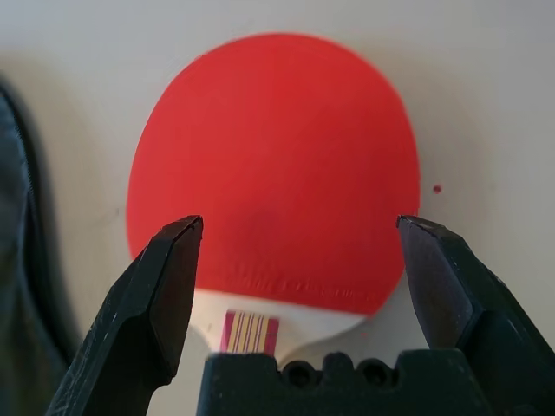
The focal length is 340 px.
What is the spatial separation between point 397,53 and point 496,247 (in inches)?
4.86

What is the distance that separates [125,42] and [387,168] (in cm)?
18.1

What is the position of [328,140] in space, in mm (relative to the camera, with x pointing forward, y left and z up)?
(175, -28, 34)

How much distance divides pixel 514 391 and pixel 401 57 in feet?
0.609

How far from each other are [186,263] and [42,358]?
0.403 ft

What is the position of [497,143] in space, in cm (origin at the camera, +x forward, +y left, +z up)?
(18.7, -12.4, 3.6)

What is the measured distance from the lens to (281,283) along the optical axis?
0.536 feet

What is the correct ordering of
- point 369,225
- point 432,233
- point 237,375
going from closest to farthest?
point 237,375
point 432,233
point 369,225

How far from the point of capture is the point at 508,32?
0.200 m

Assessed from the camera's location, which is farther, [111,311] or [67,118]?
[67,118]

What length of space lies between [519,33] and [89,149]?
0.263 m

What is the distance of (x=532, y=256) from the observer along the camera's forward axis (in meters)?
0.173

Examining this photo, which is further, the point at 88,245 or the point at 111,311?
the point at 88,245

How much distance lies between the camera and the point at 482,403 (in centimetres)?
5.4

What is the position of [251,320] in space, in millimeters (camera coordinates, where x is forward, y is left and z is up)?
(161, 10, -53)

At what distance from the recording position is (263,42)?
0.630 feet

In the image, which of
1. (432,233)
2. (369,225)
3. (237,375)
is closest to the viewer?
(237,375)

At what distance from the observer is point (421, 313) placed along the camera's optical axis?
0.103 metres

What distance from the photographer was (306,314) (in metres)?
0.161

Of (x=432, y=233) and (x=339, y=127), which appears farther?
(x=339, y=127)

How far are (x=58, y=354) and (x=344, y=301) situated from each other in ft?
0.476

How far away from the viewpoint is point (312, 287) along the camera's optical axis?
0.162 metres

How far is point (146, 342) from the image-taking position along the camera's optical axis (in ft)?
0.265
